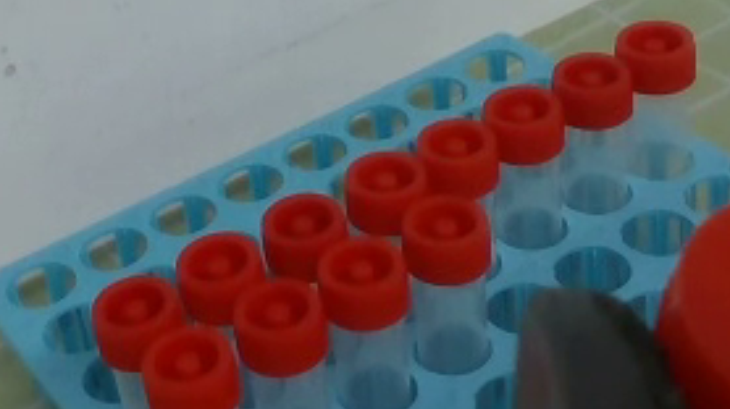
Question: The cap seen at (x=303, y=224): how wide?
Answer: 2.8 cm

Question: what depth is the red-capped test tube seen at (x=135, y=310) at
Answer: 55.6 cm

